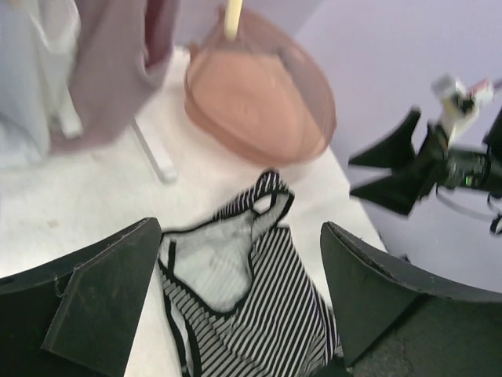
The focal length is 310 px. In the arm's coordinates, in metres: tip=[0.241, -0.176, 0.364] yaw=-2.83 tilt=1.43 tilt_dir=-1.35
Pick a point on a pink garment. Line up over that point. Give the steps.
Pink garment: at (122, 58)
Spot straight below the gripper: (102, 315)
Gap right in the image ~ -0.073 m (as if seen from straight overhead; perspective puts the point's pixel right of the landing spot)
Gap up in the image ~ 0.236 m
Image right, in the arm's axes = (cos(yaw), sin(yaw)) = (cos(-2.83), sin(-2.83)) = (-0.952, -0.307)
Image up, in the arm's axes = (-sin(yaw), cos(yaw)) = (0.307, -0.952)
Move = gap right * image right + gap up * image up = -0.073 * (-0.952, -0.307) + 0.236 * (0.307, -0.952) = (0.142, -0.202) m
Goal = tip + move = (0.241, -0.176) + (0.142, -0.202) = (0.383, -0.378) m
Length of the move = sqrt(0.142**2 + (-0.202)**2) = 0.247 m
Lined up before the move (within 0.02 m)? 0.247 >= 0.02, so no
